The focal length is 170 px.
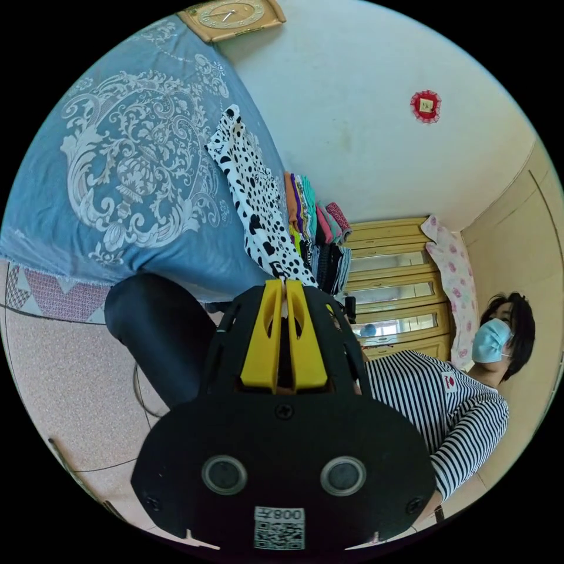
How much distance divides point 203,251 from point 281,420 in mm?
425

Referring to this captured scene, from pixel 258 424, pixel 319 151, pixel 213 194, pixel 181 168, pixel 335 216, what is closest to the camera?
pixel 258 424

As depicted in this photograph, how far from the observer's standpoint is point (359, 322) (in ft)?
7.72

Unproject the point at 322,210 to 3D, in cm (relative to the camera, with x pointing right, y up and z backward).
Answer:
(51.7, 98.4, -196.4)

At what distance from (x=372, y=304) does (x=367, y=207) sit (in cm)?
152.0

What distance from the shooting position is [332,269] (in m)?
1.86

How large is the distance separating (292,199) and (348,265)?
96.3 centimetres

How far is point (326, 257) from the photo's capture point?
1.91 metres

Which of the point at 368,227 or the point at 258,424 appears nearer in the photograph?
the point at 258,424

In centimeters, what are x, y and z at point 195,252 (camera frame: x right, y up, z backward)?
(-21.2, 8.3, -36.6)

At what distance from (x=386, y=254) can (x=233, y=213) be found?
257.8 centimetres

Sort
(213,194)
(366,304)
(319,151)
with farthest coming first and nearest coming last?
(366,304) → (319,151) → (213,194)

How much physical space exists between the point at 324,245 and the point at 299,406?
2.06m

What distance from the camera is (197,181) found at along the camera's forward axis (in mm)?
375

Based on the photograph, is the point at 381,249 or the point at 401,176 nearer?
the point at 401,176

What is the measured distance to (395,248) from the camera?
7.462ft

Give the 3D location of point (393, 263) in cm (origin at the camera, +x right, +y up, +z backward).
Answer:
(180.0, 37.2, -231.9)

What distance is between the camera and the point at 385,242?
2.35 m

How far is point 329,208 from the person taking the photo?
6.674ft

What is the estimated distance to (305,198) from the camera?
1.39 m

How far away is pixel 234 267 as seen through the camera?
0.53 metres

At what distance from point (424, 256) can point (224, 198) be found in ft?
9.98

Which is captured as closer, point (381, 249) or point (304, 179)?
point (304, 179)
